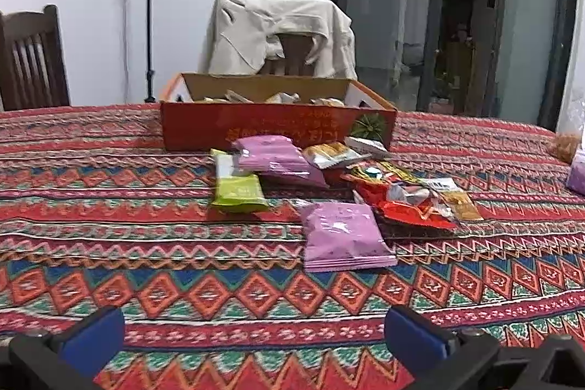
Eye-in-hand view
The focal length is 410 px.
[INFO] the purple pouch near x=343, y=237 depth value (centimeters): 33.5
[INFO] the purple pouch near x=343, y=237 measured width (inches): 2.6
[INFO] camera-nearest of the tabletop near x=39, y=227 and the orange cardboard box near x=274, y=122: tabletop
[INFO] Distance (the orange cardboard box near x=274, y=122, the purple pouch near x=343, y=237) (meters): 0.249
